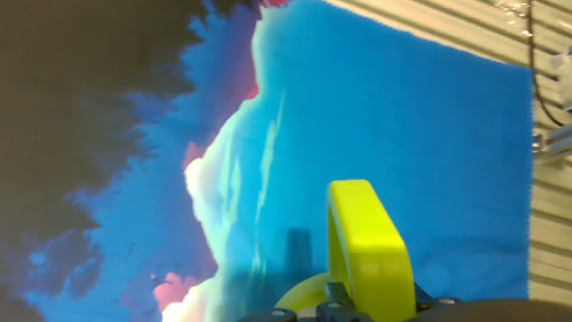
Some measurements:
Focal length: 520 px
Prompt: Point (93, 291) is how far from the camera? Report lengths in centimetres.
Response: Around 50.4cm.

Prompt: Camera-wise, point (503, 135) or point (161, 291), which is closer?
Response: Point (161, 291).

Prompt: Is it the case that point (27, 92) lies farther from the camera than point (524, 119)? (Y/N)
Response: N.

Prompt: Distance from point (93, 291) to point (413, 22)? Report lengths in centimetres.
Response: Around 55.3cm.

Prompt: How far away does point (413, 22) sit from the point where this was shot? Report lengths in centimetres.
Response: Around 76.1cm.

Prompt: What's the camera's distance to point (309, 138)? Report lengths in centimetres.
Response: Around 64.2cm.

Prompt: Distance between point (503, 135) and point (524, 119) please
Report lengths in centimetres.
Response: Around 5.2cm.

